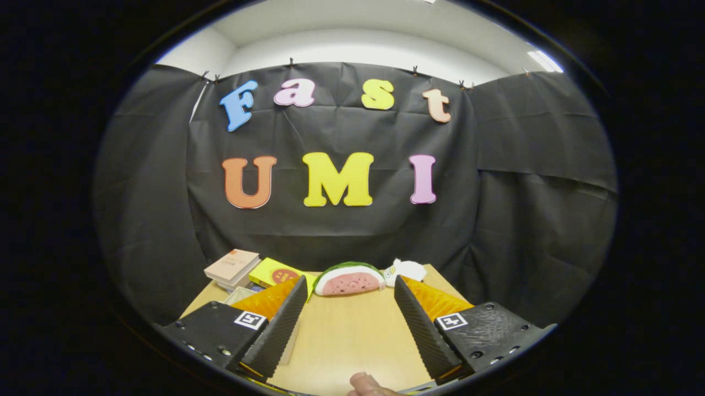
* **pixel (426, 257) distance from the yellow book seen at (276, 274):** 34.1 inches
* **pixel (396, 111) distance from the watermelon-slice plush seen at (350, 279):** 38.6 inches
* **pixel (241, 91) distance from the small white plush seen at (407, 270):** 56.2 inches
* **pixel (334, 75) distance from pixel (495, 148):** 41.4 inches
* **pixel (220, 150) distance from pixel (411, 215):** 46.8 inches
* **more distant of the watermelon-slice plush seen at (350, 279) / pixel (495, 148):** pixel (495, 148)
* **larger camera distance pixel (426, 257) or the small white plush seen at (407, 270):** pixel (426, 257)
* **the yellow book seen at (276, 274) z-depth:** 23.6 inches
